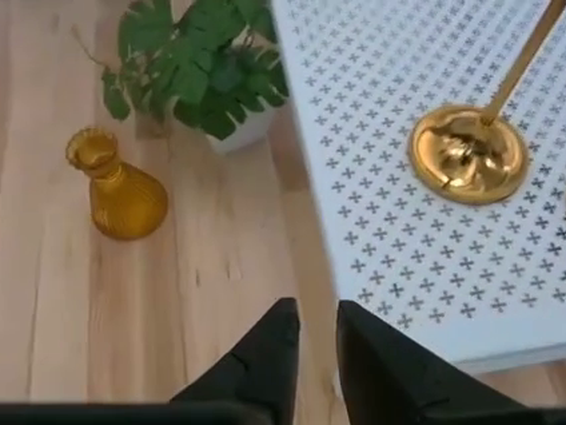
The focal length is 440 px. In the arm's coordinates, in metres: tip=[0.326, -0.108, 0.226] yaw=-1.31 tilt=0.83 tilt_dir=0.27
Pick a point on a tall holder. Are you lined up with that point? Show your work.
Tall holder: pixel (467, 146)
Going straight down, the gripper lands at: (293, 414)
Gap right in the picture ≈ 0.095 m
Gap up in the picture ≈ 0.125 m
Picture right, in the arm's axes = (cos(yaw), sin(yaw)) = (cos(-1.31), sin(-1.31)) = (0.258, -0.966)
Picture up, in the arm's axes = (-sin(yaw), cos(yaw)) = (0.966, 0.258)
Move = gap right * picture right + gap up * picture up = 0.095 * (0.258, -0.966) + 0.125 * (0.966, 0.258) = (0.145, -0.060) m
Target = tip + move = (0.326, -0.108) + (0.145, -0.060) = (0.471, -0.168) m
Distance to move = sqrt(0.145^2 + (-0.060)^2) = 0.157 m
Lined up (within 0.02 m)? 0.157 >= 0.02, so no
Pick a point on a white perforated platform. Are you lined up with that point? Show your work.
White perforated platform: pixel (485, 278)
Going straight down, the gripper lands at: (293, 414)
Gap right in the picture ≈ 0.094 m
Gap up in the picture ≈ 0.051 m
Picture right, in the arm's axes = (cos(yaw), sin(yaw)) = (cos(-1.31), sin(-1.31)) = (0.258, -0.966)
Picture up, in the arm's axes = (-sin(yaw), cos(yaw)) = (0.966, 0.258)
Move = gap right * picture right + gap up * picture up = 0.094 * (0.258, -0.966) + 0.051 * (0.966, 0.258) = (0.074, -0.078) m
Target = tip + move = (0.326, -0.108) + (0.074, -0.078) = (0.400, -0.186) m
Distance to move = sqrt(0.074^2 + (-0.078)^2) = 0.108 m
Lined up (within 0.02 m)? 0.108 >= 0.02, so no
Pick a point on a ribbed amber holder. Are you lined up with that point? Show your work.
Ribbed amber holder: pixel (130, 202)
Going straight down, the gripper lands at: (293, 414)
Gap right in the picture ≈ -0.138 m
Gap up in the picture ≈ 0.165 m
Picture right, in the arm's axes = (cos(yaw), sin(yaw)) = (cos(-1.31), sin(-1.31)) = (0.258, -0.966)
Picture up, in the arm's axes = (-sin(yaw), cos(yaw)) = (0.966, 0.258)
Move = gap right * picture right + gap up * picture up = -0.138 * (0.258, -0.966) + 0.165 * (0.966, 0.258) = (0.124, 0.176) m
Target = tip + move = (0.326, -0.108) + (0.124, 0.176) = (0.450, 0.068) m
Distance to move = sqrt(0.124^2 + 0.176^2) = 0.215 m
Lined up (within 0.02 m)? 0.215 >= 0.02, so no
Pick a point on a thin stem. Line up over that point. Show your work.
Thin stem: pixel (497, 102)
Going straight down, the gripper lands at: (293, 414)
Gap right in the picture ≈ 0.101 m
Gap up in the picture ≈ 0.131 m
Picture right, in the arm's axes = (cos(yaw), sin(yaw)) = (cos(-1.31), sin(-1.31)) = (0.258, -0.966)
Picture up, in the arm's axes = (-sin(yaw), cos(yaw)) = (0.966, 0.258)
Move = gap right * picture right + gap up * picture up = 0.101 * (0.258, -0.966) + 0.131 * (0.966, 0.258) = (0.153, -0.064) m
Target = tip + move = (0.326, -0.108) + (0.153, -0.064) = (0.479, -0.172) m
Distance to move = sqrt(0.153^2 + (-0.064)^2) = 0.166 m
Lined up to begin with (within 0.02 m)? 0.166 >= 0.02, so no
